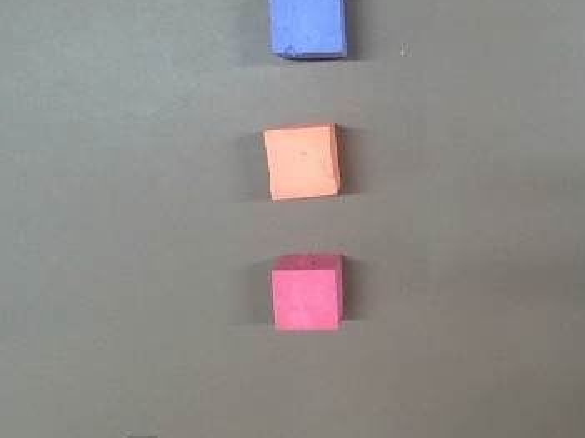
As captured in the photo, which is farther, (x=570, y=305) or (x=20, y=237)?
(x=20, y=237)

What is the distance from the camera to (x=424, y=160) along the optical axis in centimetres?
62.4

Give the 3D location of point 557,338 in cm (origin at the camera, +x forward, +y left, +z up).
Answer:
(63.4, -27.4, -12.4)

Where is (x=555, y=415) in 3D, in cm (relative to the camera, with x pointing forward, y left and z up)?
(64.9, -27.9, -21.0)

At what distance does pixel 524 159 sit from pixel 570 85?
0.082 metres

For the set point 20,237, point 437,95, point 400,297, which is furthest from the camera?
point 20,237

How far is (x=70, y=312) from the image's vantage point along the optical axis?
0.704 metres

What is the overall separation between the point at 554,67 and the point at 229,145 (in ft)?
1.059

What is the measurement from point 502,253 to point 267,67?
29.4 cm

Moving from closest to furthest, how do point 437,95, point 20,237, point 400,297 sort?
point 437,95, point 400,297, point 20,237

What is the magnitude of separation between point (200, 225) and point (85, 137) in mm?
139

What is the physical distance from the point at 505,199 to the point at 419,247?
0.099m

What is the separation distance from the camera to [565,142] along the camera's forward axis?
601 millimetres

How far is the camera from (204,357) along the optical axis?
0.693 m

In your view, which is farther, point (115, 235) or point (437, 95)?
point (115, 235)

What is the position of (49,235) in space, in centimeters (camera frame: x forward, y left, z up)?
(69.2, 24.1, -1.7)

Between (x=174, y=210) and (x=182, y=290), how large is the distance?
3.26 inches

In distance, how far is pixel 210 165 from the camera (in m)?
0.656

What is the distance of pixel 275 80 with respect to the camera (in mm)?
632

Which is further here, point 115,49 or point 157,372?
point 157,372

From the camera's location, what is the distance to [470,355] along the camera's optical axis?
0.651m

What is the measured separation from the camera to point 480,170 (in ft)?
2.025

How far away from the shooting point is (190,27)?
2.084 ft
